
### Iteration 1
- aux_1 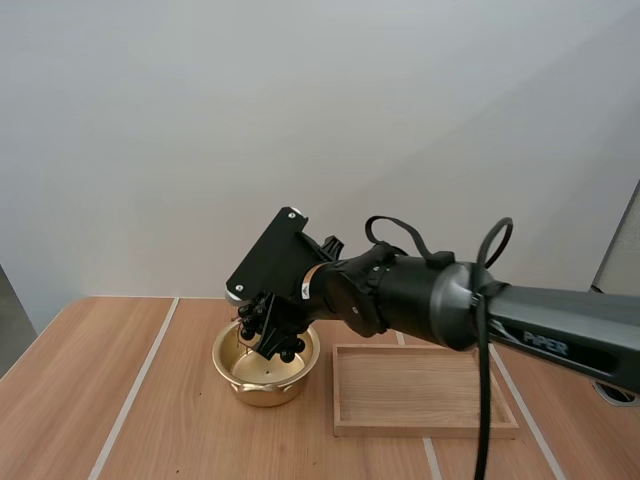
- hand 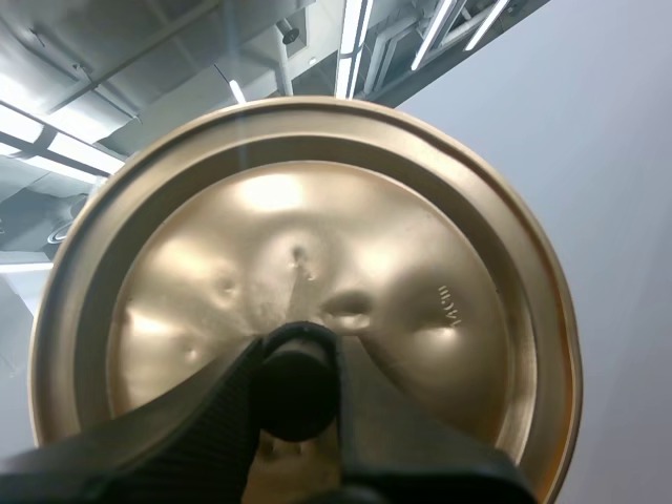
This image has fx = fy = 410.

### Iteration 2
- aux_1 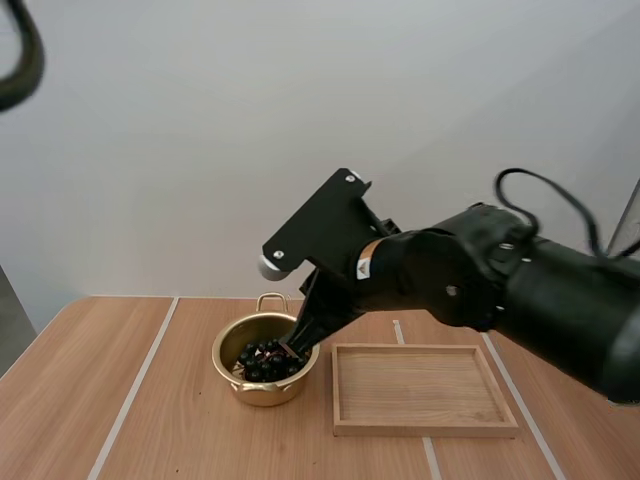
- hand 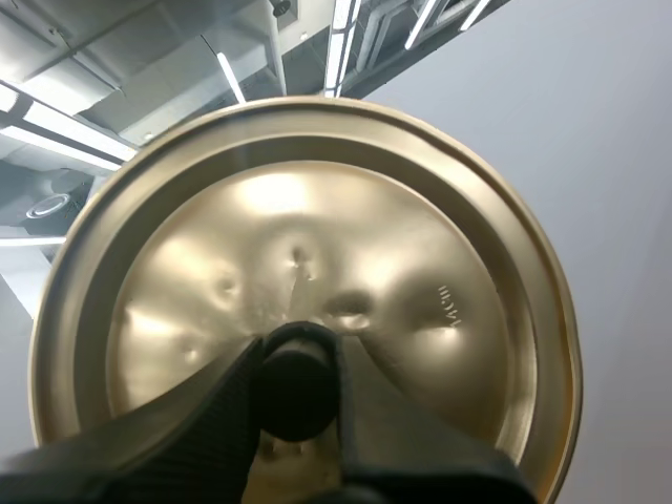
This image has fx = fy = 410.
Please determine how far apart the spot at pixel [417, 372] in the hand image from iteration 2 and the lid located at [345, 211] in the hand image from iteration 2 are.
5.9 cm
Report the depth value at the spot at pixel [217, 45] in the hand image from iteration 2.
280.2 cm
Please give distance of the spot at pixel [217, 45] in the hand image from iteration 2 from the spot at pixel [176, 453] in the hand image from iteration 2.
320.9 cm
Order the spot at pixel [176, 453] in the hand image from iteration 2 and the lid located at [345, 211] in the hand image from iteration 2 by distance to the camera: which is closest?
the spot at pixel [176, 453] in the hand image from iteration 2
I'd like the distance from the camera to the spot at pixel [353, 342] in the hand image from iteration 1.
12.2 cm
